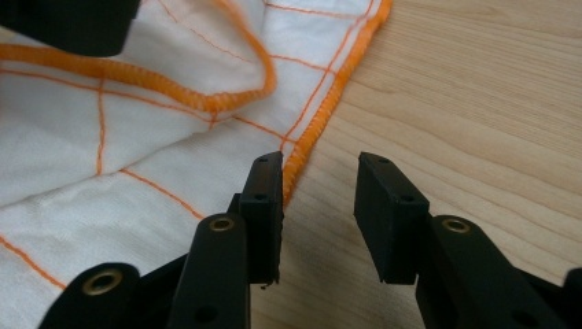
Query: Depth estimate for the cloth at (x=103, y=156), please. Measure in cm. No need to be exact. Tell me briefly.
Result: Around 13 centimetres.
Query: In this photo, does the spot at (x=194, y=84) lie less than 11 centimetres from the point the shot was taken from? Return a boolean.
Result: False
Query: Can you estimate how far the cloth at (x=103, y=156) is from the spot at (x=518, y=214) (cm)? No need to be exact. Tell me briefly.
Result: Just about 17 centimetres.
